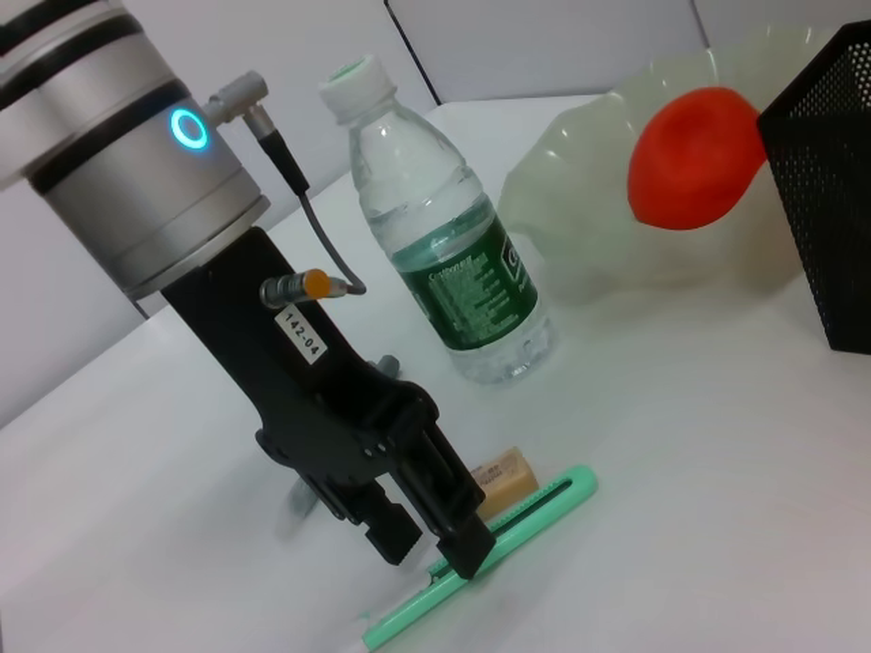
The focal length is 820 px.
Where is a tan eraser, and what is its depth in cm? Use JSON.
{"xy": [506, 479], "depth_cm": 36.1}
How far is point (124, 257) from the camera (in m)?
0.250
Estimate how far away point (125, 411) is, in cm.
67.5
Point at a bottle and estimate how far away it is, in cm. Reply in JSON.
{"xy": [425, 203], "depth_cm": 39.5}
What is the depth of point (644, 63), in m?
0.666
